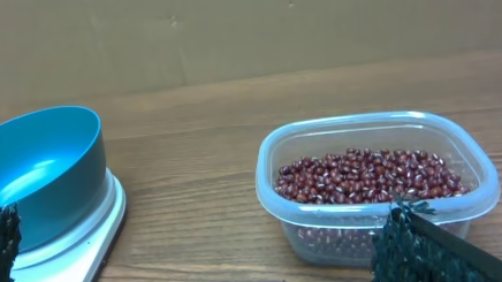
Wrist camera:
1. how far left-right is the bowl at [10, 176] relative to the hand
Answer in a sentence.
To line the gripper up with the bowl at [10, 176], it needs to move 21.2 centimetres to the left.
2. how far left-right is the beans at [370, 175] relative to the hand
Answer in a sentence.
To line the gripper up with the beans at [370, 175], it needs to move 13.3 centimetres to the right.
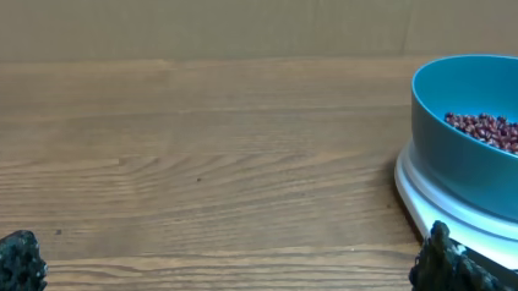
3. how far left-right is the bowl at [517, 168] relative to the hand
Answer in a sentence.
To line the gripper up with the bowl at [517, 168], it needs to move 16.7 centimetres to the right.
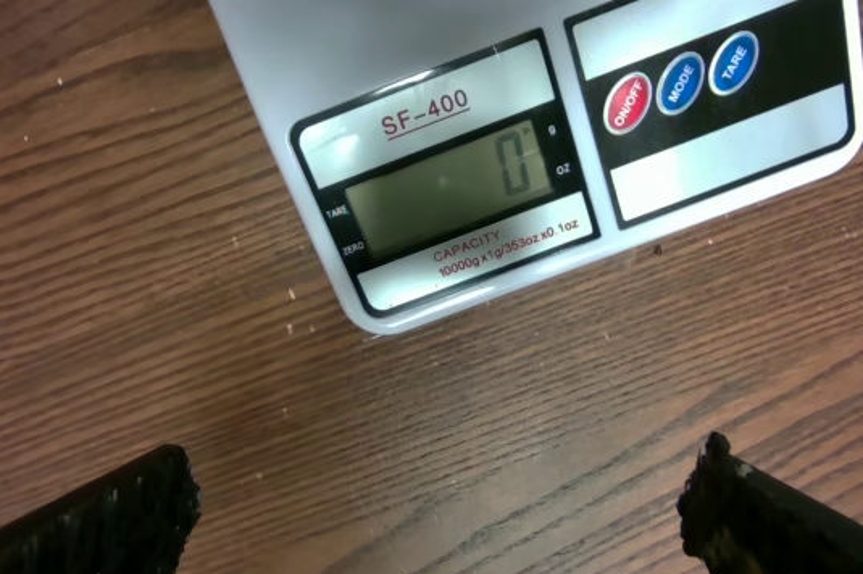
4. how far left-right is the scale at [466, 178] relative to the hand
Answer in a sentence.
To line the gripper up with the scale at [466, 178], it needs to move 0.5 centimetres to the right.
